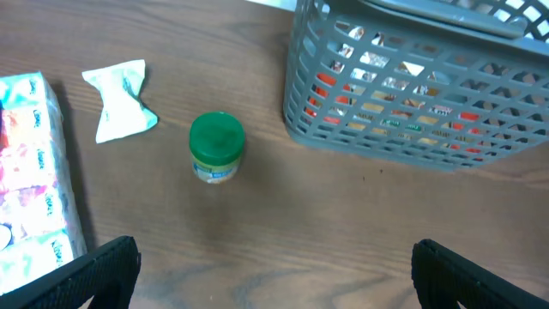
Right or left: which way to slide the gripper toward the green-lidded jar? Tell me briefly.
Easy: left.
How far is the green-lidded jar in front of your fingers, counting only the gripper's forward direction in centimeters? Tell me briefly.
About 24.0 cm, forward only.
